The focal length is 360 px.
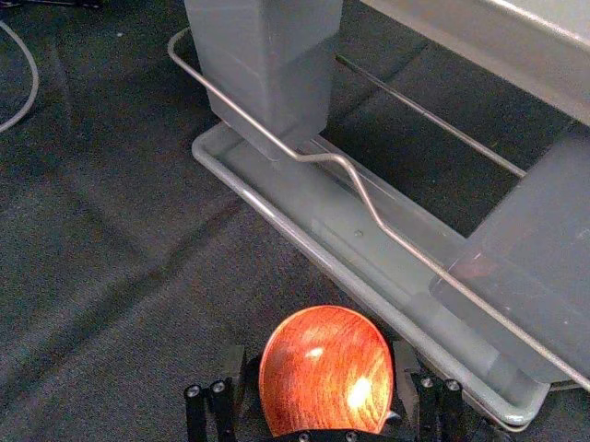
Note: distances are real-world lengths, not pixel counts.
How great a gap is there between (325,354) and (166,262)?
0.349ft

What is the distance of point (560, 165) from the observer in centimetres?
8.4

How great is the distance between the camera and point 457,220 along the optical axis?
23.6cm

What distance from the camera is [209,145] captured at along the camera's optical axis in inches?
9.28

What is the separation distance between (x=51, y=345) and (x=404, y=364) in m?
0.18

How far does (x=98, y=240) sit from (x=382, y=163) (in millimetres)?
191

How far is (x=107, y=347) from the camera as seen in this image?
0.632ft

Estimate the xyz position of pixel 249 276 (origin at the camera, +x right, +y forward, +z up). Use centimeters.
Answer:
(-2.6, 21.1, -3.2)

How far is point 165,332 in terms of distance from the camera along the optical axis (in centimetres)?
19.6

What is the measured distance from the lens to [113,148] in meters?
0.25

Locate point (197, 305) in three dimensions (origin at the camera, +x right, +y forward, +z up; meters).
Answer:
(-0.054, 0.203, -0.047)

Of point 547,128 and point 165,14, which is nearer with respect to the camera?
point 547,128

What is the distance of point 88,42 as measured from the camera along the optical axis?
0.996ft

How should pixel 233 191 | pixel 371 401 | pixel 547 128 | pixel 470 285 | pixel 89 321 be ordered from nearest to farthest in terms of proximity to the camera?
pixel 470 285 → pixel 371 401 → pixel 89 321 → pixel 233 191 → pixel 547 128

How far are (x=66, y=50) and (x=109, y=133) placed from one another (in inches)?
4.09

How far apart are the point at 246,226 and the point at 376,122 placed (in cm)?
12.5

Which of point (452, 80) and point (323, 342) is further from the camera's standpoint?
point (452, 80)

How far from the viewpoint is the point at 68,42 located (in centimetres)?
30.2

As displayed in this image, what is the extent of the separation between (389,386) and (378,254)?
0.235 feet

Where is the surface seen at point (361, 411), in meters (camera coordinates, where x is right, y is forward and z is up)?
(0.031, 0.167, -0.088)

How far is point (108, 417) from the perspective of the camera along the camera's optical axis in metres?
0.18

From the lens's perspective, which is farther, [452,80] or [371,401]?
[452,80]

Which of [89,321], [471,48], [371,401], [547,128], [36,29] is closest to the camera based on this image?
[471,48]
